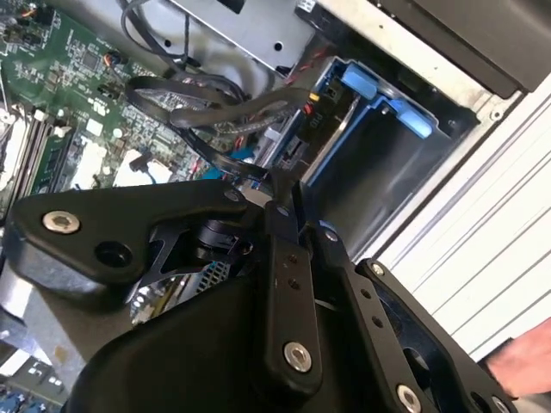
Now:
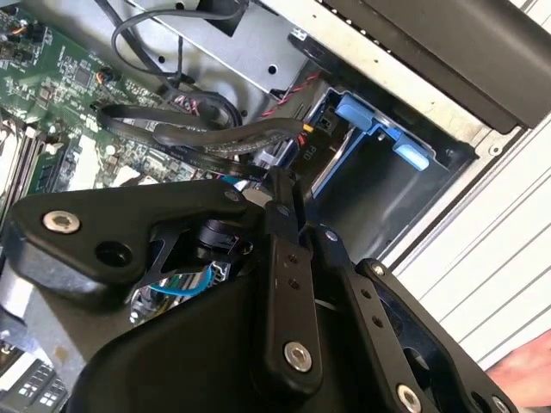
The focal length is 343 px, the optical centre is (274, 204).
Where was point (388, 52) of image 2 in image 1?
[392, 16]
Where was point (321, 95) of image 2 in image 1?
[327, 65]
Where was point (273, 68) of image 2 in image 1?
[279, 45]
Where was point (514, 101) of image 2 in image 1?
[515, 65]
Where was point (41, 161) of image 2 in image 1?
[50, 144]
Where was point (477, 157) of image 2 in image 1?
[478, 122]
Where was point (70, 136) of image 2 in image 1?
[77, 120]
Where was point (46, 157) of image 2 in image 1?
[54, 139]
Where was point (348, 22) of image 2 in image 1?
out of view
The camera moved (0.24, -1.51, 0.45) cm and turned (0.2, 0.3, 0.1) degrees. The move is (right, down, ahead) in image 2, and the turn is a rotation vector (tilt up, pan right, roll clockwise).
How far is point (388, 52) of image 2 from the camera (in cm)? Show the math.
Same point in image 1: (392, 16)
Lens distortion: small
With the camera's turn undone = (392, 16) rotated by (-0.2, -0.3, -0.1) degrees = (389, 18)
Parallax in y = 18 - 52 = -34 px
Pixels from centre = 18 - 204 = -186 px
Depth = (focal length * move down - pixels from centre * move ahead) / parallax = (343 * (-1.51) - (-186) * 0.45) / (-34) = (-517.93 - (-83.7)) / (-34) = -434.23 / (-34) = 12.8 cm
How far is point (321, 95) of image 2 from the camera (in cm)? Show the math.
Same point in image 1: (327, 65)
Lens distortion: small
With the camera's turn undone = (327, 65) rotated by (-0.2, -0.3, -0.1) degrees = (325, 66)
Parallax in y = 66 - 95 = -29 px
Pixels from centre = 66 - 204 = -138 px
Depth = (focal length * move down - pixels from centre * move ahead) / parallax = (343 * (-1.51) - (-138) * 0.45) / (-29) = (-517.93 - (-62.1)) / (-29) = -455.83 / (-29) = 15.7 cm
